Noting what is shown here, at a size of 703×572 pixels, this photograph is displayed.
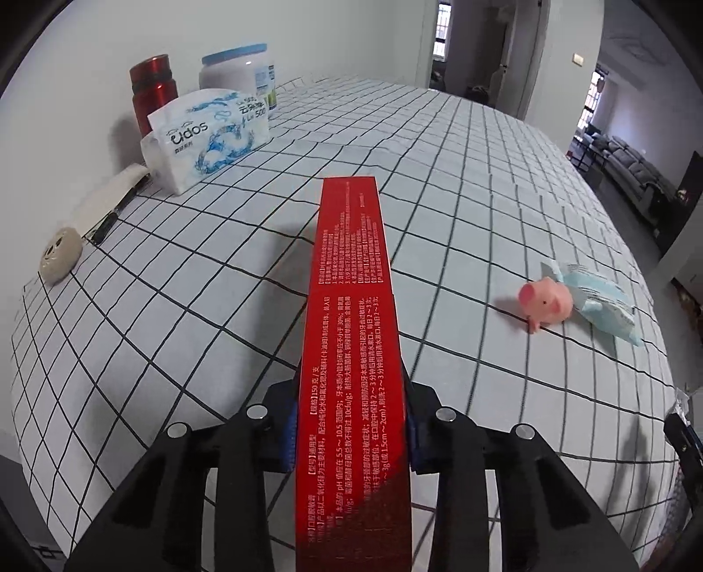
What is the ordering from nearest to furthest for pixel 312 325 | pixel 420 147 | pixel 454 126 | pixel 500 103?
pixel 312 325 → pixel 420 147 → pixel 454 126 → pixel 500 103

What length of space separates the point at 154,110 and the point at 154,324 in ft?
1.070

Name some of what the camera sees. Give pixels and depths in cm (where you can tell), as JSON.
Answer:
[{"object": "pen", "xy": [108, 224]}, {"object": "long red toothpaste box", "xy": [352, 308], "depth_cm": 10.5}, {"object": "white jar", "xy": [240, 71]}, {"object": "pink pig toy", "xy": [545, 304], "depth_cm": 15.2}, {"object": "tissue pack", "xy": [207, 137], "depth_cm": 24.0}, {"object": "blue wrapper", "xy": [602, 304]}]

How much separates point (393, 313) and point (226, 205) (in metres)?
0.221

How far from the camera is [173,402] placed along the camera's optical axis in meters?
0.127

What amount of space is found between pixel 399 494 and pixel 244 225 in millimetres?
228

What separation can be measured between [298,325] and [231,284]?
63mm

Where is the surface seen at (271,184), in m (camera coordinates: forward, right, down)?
(0.264, -0.087, -0.118)

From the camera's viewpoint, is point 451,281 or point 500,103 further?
point 500,103

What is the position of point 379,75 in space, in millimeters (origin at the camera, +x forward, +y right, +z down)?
(1353, 183, -1456)

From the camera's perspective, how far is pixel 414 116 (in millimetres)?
449

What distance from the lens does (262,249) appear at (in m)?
0.203

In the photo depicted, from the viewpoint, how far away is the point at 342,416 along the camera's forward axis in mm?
78

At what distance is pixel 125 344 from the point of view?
0.145 meters

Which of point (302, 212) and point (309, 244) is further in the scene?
point (302, 212)

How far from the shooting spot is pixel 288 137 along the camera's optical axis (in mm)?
350

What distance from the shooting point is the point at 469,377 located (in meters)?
0.149

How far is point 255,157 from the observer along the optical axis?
1.008ft
